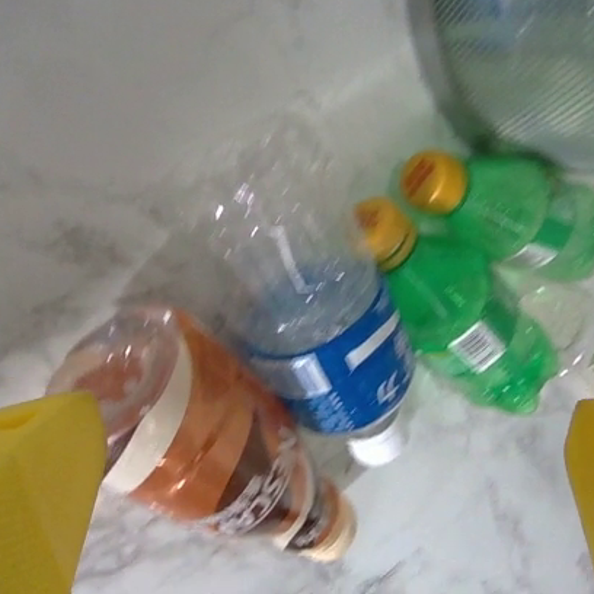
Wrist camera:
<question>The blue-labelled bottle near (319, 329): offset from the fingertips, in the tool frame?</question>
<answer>left 0.6 cm, down 5.7 cm and forward 9.9 cm</answer>
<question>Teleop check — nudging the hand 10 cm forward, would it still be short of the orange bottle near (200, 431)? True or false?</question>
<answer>false</answer>
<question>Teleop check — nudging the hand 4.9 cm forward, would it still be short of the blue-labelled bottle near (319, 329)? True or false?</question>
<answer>true</answer>
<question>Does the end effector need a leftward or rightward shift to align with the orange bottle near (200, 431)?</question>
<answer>left</answer>
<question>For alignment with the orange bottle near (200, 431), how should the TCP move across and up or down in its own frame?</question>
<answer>left 4.1 cm and down 6.2 cm</answer>
